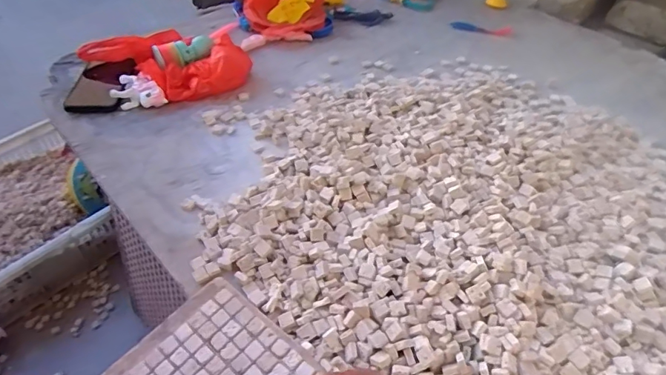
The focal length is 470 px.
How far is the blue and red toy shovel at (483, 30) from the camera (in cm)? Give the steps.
Opposite edges: (450, 25), (512, 32)
Real size ~ 13.1 cm
Size in the image = sqrt((512 - 450)**2 + (32 - 25)**2) = 62 px
Distance = focal length * real size / size in the image = 470 * 13.1 / 62 = 99.3 cm
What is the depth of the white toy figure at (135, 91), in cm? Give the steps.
Opposite edges: (110, 96), (163, 90)
Real size ~ 8.5 cm
Size in the image = sqrt((163 - 110)**2 + (96 - 90)**2) = 53 px
Distance = focal length * real size / size in the image = 470 * 8.5 / 53 = 75.4 cm
